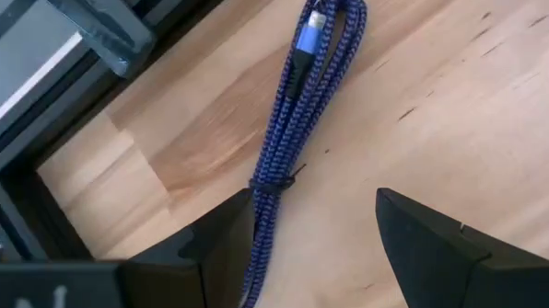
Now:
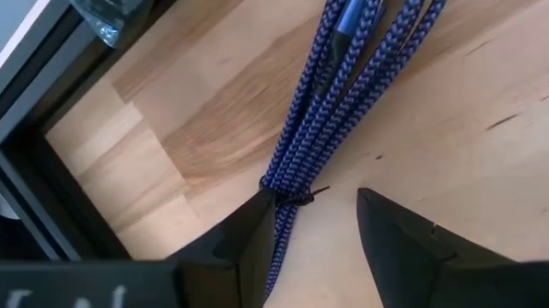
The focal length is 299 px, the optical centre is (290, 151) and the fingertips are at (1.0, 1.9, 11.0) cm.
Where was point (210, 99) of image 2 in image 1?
[191, 121]
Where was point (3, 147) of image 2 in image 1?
[0, 176]
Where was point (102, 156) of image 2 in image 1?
[91, 182]
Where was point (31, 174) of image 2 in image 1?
[22, 204]
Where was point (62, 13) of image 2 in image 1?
[80, 57]
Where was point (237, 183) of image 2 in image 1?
[215, 189]
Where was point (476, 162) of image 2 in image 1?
[394, 145]
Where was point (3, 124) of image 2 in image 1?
[1, 157]
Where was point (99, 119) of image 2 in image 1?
[93, 148]
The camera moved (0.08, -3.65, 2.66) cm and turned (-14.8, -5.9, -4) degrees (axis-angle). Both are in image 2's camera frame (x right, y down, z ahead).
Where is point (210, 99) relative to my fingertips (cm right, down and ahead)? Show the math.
Same point in image 1: (191, 121)
Lens distortion: small
Corrected for the turn = (191, 121) rotated by (14.8, 5.9, 4) degrees = (224, 35)
Parallax in y = 35 − 99 = -64 px
Pixels from centre = 35 − 151 = -116 px
Depth = (focal length × move down − pixels from centre × move ahead) / parallax = (299 × (-3.65) − (-116) × 2.66) / (-64) = (-1091.35 − (-308.56)) / (-64) = -782.79 / (-64) = 12.2 cm
Right of the camera = (x − centre x) × depth / focal length = (210 − 290) × 12.2 / 299 = -3.3 cm
Down from the camera = (y − centre y) × depth / focal length = (99 − 151) × 12.2 / 299 = -2.1 cm
Offset = (right, down, depth) − fingertips = (-3.3, -2.1, 12.2) − (1.0, 1.9, 11.0) = (-4.3, -4.0, 1.2) cm
Between the fingers? no
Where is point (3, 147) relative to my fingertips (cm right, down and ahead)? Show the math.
Same point in image 1: (0, 176)
Lens distortion: small
Corrected for the turn = (0, 176) rotated by (14.8, 5.9, 4) degrees = (51, 81)
Parallax in y = 81 − 147 = -66 px
Pixels from centre = 81 − 151 = -70 px
Depth = (focal length × move down − pixels from centre × move ahead) / parallax = (299 × (-3.65) − (-70) × 2.66) / (-66) = (-1091.35 − (-186.2)) / (-66) = -905.15 / (-66) = 13.7 cm
Right of the camera ≈ -13.3 cm
Down from the camera ≈ -0.2 cm
Offset = (right, down, depth) − fingertips = (-13.3, -0.2, 13.7) − (1.0, 1.9, 11.0) = (-14.3, -2.1, 2.7) cm
Between the fingers? no
